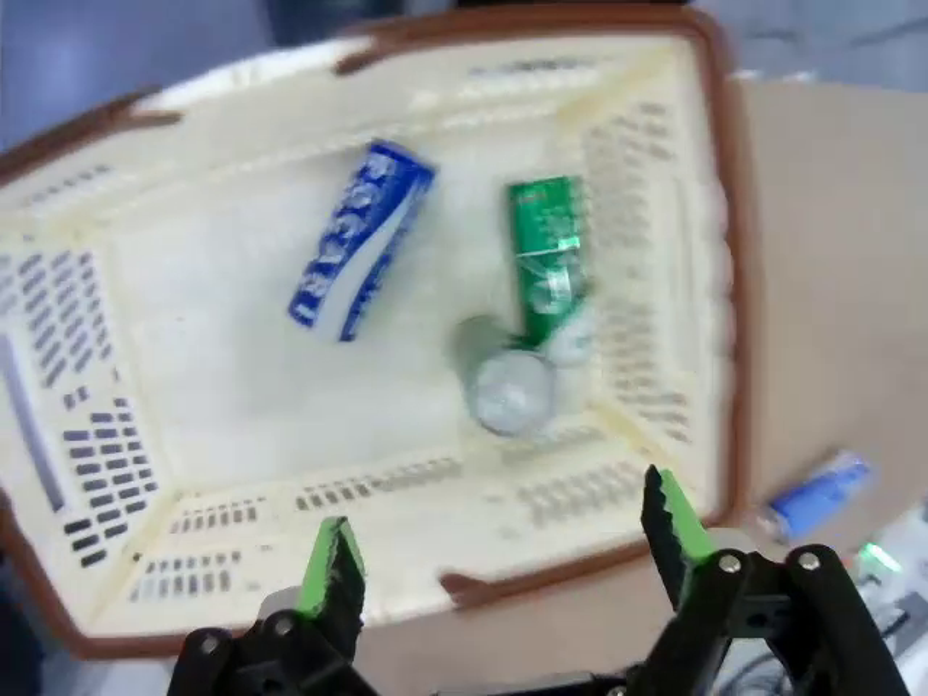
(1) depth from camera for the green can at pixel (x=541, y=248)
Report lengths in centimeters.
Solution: Looks like 34.1 centimeters.
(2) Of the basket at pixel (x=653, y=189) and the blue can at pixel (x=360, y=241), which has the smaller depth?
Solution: the basket
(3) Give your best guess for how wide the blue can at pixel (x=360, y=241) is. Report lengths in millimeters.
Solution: It's about 48 millimeters across.
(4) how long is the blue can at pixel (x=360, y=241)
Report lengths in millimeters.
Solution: My estimate is 130 millimeters.
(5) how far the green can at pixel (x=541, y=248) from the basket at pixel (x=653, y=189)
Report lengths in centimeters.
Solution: Estimated: 10.1 centimeters.
